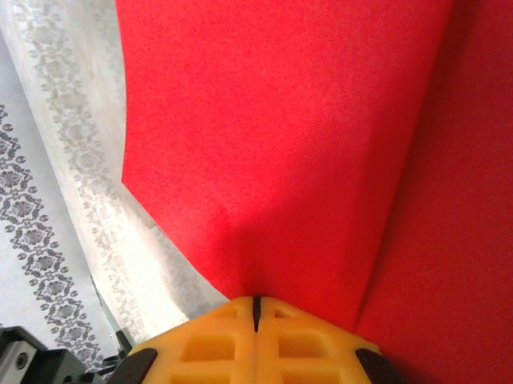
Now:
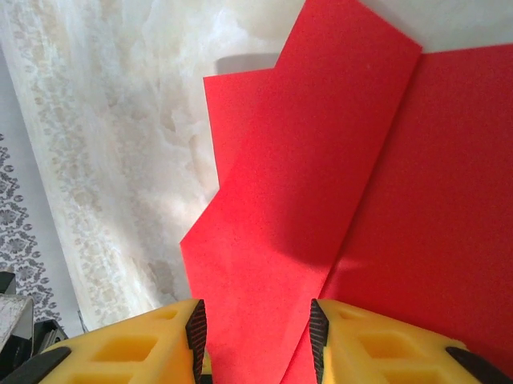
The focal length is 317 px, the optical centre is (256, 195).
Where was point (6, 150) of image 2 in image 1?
[3, 107]
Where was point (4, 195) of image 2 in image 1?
[5, 156]
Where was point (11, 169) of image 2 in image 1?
[10, 128]
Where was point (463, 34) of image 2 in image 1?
out of view
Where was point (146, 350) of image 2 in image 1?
on the gripper
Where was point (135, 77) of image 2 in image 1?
out of view
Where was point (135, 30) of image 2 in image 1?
out of view
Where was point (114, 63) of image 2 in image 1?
out of view
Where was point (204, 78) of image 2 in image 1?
out of view
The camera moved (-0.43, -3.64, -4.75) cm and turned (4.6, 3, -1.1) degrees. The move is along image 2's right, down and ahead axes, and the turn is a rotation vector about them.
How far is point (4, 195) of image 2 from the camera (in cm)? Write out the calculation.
Match in image 1: (5, 156)
Lens distortion: small
Without the rotation = (5, 156) rotated by (-4.6, -3, 1.1) degrees = (-21, 175)
Parallax in x = -21 − 4 = -25 px
Pixels from centre = -21 − 256 = -277 px
Depth = (focal length × move right − pixels from centre × move ahead) / parallax = (317 × (-0.43) − (-277) × (-4.75)) / (-25) = (-136.31 − 1315.75) / (-25) = -1452.06 / (-25) = 58.1 cm
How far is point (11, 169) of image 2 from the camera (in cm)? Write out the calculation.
Match in image 1: (10, 128)
Lens distortion: small
Without the rotation = (10, 128) rotated by (-4.6, -3, 1.1) degrees = (-13, 147)
Parallax in x = -13 − 11 = -24 px
Pixels from centre = -13 − 256 = -269 px
Depth = (focal length × move right − pixels from centre × move ahead) / parallax = (317 × (-0.43) − (-269) × (-4.75)) / (-24) = (-136.31 − 1277.75) / (-24) = -1414.06 / (-24) = 58.9 cm
